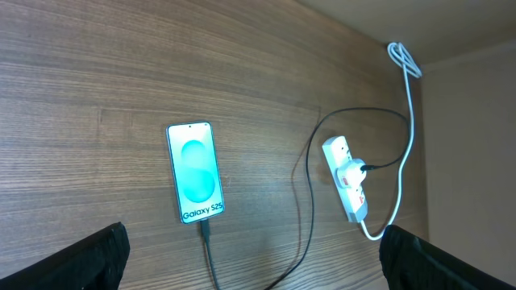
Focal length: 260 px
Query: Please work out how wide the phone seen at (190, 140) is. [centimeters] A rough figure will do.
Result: Around 7 centimeters
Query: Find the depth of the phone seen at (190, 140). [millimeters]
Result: Around 385 millimeters
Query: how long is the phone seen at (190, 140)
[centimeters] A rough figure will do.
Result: Around 14 centimeters
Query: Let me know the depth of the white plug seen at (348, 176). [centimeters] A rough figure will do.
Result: Around 54 centimeters
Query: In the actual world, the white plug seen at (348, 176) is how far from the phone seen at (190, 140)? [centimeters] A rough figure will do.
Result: Around 33 centimeters
